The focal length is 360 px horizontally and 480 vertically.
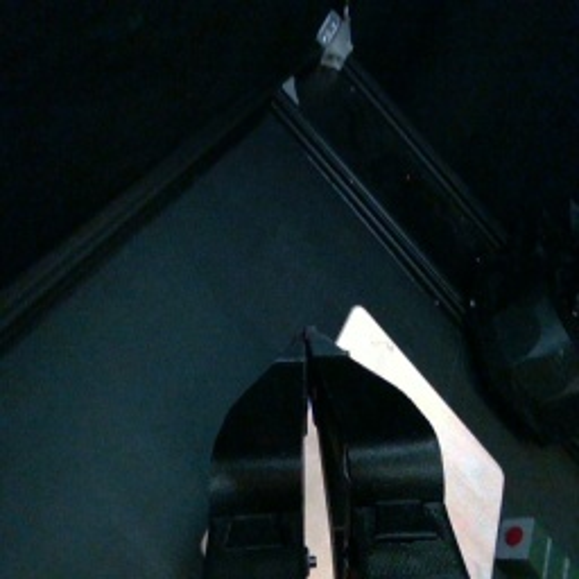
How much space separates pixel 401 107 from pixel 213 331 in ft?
1.254

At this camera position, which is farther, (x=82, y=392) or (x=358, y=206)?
(x=358, y=206)

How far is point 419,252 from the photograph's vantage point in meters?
0.433

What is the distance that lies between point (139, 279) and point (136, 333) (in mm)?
34

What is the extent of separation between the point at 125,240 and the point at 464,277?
0.398 metres

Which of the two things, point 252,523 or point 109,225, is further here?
point 109,225

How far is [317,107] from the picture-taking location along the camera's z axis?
1.413 feet

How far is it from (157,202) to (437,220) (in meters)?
0.354

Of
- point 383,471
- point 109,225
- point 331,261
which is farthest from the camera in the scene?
point 331,261

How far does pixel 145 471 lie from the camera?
0.800 ft

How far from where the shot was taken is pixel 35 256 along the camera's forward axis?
236 millimetres

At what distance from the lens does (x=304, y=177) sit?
0.390m

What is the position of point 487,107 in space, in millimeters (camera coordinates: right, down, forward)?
(258, -182, 460)

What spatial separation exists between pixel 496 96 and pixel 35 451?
0.551 metres

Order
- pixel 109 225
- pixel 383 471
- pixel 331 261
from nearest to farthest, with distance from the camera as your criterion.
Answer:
pixel 383 471, pixel 109 225, pixel 331 261

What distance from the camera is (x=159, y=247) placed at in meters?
0.295

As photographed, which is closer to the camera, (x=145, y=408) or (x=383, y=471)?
(x=383, y=471)

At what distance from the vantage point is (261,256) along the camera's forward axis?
336 millimetres

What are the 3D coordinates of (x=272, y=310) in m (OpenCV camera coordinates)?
(-0.017, 0.013, 0.324)

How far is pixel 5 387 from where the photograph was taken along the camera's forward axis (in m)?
0.223

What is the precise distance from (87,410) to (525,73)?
20.88 inches

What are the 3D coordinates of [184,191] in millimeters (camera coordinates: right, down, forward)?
(-96, -69, 320)

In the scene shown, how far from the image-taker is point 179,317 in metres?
0.285
